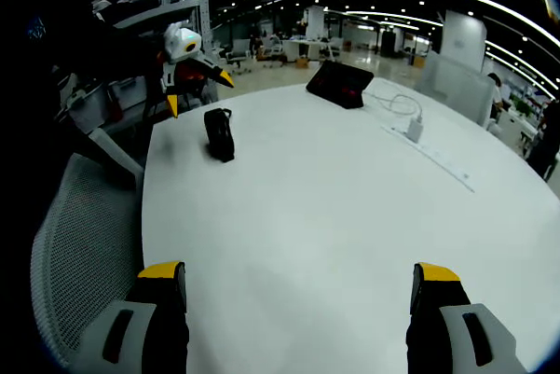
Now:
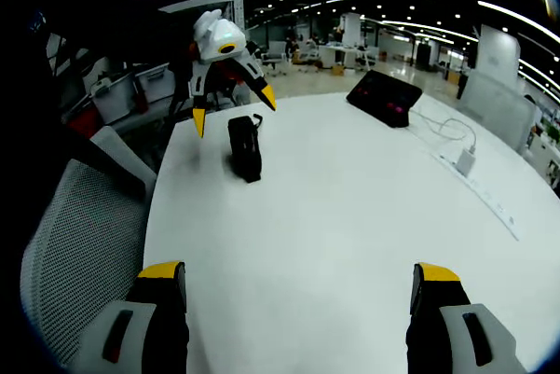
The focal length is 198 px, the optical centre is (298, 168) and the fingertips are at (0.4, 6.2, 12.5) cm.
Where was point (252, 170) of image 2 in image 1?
[226, 152]
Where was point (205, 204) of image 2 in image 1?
[189, 192]
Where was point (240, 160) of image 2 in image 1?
[216, 145]
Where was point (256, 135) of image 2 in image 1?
[228, 123]
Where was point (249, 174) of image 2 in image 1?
[224, 155]
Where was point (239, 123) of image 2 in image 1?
[213, 114]
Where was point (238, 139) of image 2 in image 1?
[212, 126]
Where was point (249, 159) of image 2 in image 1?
[223, 143]
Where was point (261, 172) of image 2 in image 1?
[234, 152]
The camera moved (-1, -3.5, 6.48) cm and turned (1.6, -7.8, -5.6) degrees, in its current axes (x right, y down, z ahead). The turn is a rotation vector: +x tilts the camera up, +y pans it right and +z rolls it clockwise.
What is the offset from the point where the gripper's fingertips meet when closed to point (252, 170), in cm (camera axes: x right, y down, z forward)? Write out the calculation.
Same point in image 1: (226, 152)
Lens distortion: too large to triangulate
Estimated depth ≈ 31.4 cm
Right of the camera ≈ -7.6 cm
Down from the camera ≈ 0.3 cm
Offset = (right, down, depth) - fingertips = (-7.6, 0.3, 31.4) - (0.4, 6.2, 12.5) = (-8.0, -5.9, 18.9) cm
If I closed now, would that point be between the fingertips? no
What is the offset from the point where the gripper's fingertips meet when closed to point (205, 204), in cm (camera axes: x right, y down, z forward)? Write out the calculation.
Same point in image 1: (189, 192)
Lens distortion: too large to triangulate
Estimated depth ≈ 27.9 cm
Right of the camera ≈ -14.5 cm
Down from the camera ≈ 5.6 cm
Offset = (right, down, depth) - fingertips = (-14.5, 5.6, 27.9) - (0.4, 6.2, 12.5) = (-14.9, -0.6, 15.4) cm
If I closed now, would that point be between the fingertips? no
